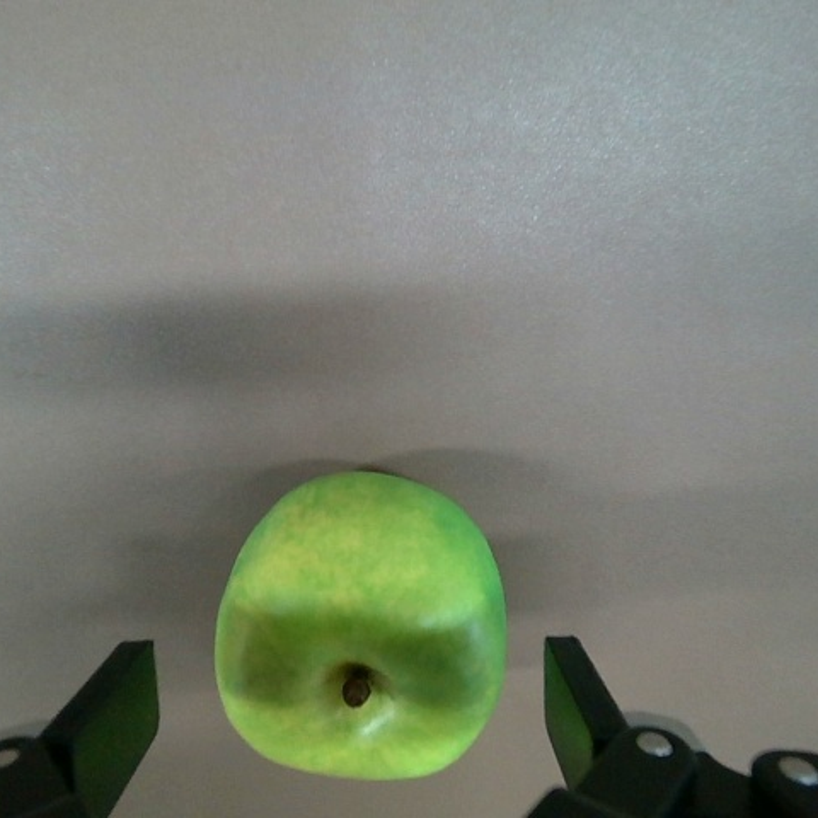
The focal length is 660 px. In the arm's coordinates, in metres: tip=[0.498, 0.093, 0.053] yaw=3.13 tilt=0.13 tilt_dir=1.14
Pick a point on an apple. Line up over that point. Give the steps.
Apple: pixel (358, 624)
Where the gripper would land: (350, 651)
Error right in the image ~ 0.004 m
Error up in the image ~ 0.014 m
Image right, in the arm's axes = (cos(yaw), sin(yaw)) = (cos(3.13), sin(3.13)) = (-1.000, 0.012)
Image up, in the arm's axes = (-sin(yaw), cos(yaw)) = (-0.012, -1.000)
Move = error right * image right + error up * image up = 0.004 * (-1.000, 0.012) + 0.014 * (-0.012, -1.000) = (-0.004, -0.014) m
Goal = tip + move = (0.498, 0.093) + (-0.004, -0.014) = (0.494, 0.079) m
Length of the move = sqrt((-0.004)**2 + (-0.014)**2) = 0.015 m
Lined up before the move (within 0.02 m)? 0.015 < 0.02, so yes
